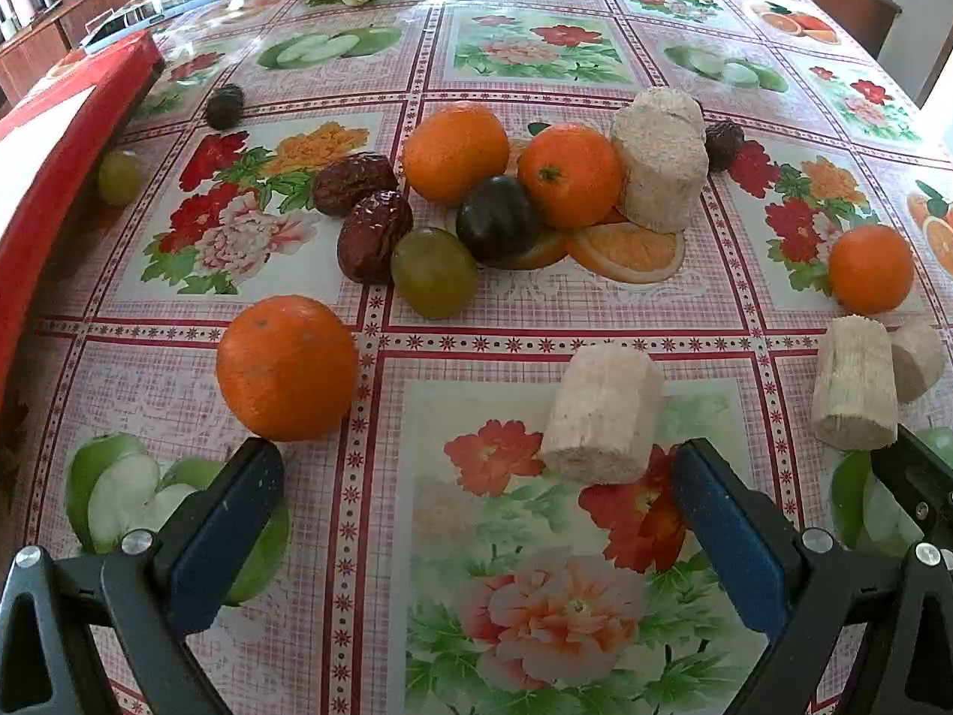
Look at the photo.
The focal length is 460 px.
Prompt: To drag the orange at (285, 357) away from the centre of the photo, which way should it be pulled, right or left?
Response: Left.

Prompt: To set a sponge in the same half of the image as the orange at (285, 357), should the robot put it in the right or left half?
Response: Left.

